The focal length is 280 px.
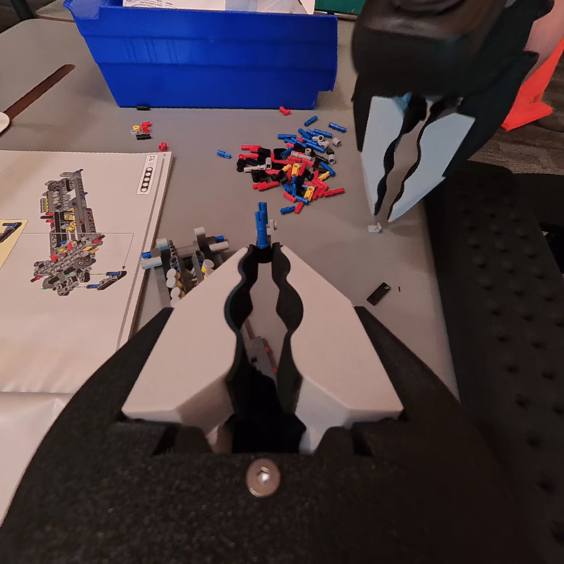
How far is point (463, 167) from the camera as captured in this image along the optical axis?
1.041ft

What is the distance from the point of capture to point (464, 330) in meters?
0.216

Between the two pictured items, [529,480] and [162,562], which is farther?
[529,480]

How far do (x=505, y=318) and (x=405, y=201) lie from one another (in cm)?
11.5

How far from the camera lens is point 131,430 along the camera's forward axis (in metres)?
0.059

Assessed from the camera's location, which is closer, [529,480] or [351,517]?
[351,517]

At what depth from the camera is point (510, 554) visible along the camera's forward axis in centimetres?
4.6

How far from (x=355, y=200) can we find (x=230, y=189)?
0.134m

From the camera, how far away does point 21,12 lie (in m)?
0.481

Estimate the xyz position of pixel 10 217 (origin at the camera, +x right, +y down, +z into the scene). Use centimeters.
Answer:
(-25.4, -6.0, 24.8)

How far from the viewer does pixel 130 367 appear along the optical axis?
7.2 cm

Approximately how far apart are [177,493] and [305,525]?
22 mm

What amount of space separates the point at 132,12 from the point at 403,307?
39.0 centimetres

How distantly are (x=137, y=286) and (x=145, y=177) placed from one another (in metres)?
0.138

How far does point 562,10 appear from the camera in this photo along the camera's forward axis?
16.1cm

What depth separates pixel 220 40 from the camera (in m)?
0.308

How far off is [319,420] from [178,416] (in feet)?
0.110

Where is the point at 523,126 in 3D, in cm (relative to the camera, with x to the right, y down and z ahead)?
(149.7, -96.7, 183.8)

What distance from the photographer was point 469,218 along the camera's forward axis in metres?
0.273

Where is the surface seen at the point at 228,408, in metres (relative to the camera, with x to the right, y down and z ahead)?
(-0.014, 0.032, 0.070)
